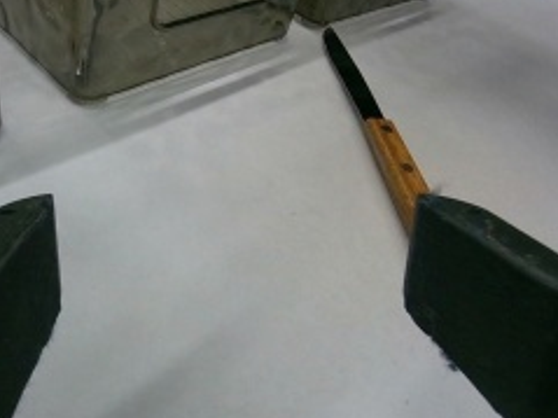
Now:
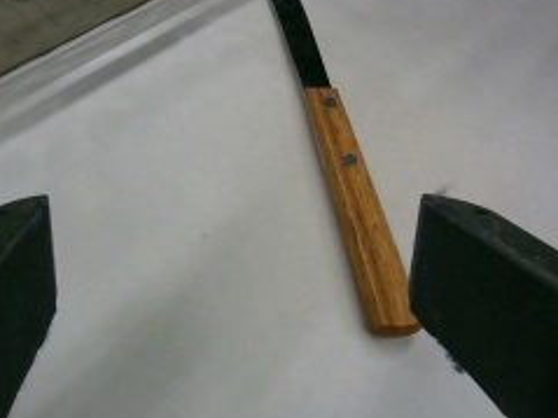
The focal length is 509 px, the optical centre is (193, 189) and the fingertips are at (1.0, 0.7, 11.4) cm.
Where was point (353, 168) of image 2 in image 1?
[410, 173]
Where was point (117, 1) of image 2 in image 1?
[217, 47]
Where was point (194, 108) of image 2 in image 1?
[277, 127]
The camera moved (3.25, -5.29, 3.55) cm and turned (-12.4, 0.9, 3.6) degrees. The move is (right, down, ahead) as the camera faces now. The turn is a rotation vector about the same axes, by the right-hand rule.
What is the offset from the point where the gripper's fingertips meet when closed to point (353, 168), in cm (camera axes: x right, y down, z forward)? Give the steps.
Match in image 1: (410, 173)
Lens distortion: small
Without the rotation = (410, 173) rotated by (12.4, -0.9, -3.6) degrees = (403, 47)
Shift in y = 47 - 168 = -121 px
Pixels from centre = 47 - 189 = -142 px
Depth = (focal length * move down - pixels from centre * move ahead) / shift = (509 * (-5.29) - (-142) * 3.55) / (-121) = (-2692.61 - (-504.1)) / (-121) = -2188.51 / (-121) = 18.1 cm
Right of the camera = (x - centre x) * depth / focal length = (353 - 193) * 18.1 / 509 = 5.7 cm
Down from the camera = (y - centre y) * depth / focal length = (168 - 189) * 18.1 / 509 = -0.7 cm
Offset = (right, down, depth) - fingertips = (5.7, -0.7, 18.1) - (1.0, 0.7, 11.4) = (4.7, -1.4, 6.7) cm
Between the fingers? no
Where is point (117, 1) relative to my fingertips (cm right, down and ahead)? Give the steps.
Match in image 1: (217, 47)
Lens distortion: small
Without the rotation = (217, 47) rotated by (12.4, -0.9, -3.6) degrees = (197, -82)
Shift in y = -82 - 1 = -83 px
Pixels from centre = -82 - 189 = -271 px
Depth = (focal length * move down - pixels from centre * move ahead) / shift = (509 * (-5.29) - (-271) * 3.55) / (-83) = (-2692.61 - (-962.05)) / (-83) = -1730.56 / (-83) = 20.9 cm
Right of the camera = (x - centre x) * depth / focal length = (117 - 193) * 20.9 / 509 = -3.1 cm
Down from the camera = (y - centre y) * depth / focal length = (1 - 189) * 20.9 / 509 = -7.7 cm
Offset = (right, down, depth) - fingertips = (-3.1, -7.7, 20.9) - (1.0, 0.7, 11.4) = (-4.1, -8.4, 9.5) cm
Between the fingers? no
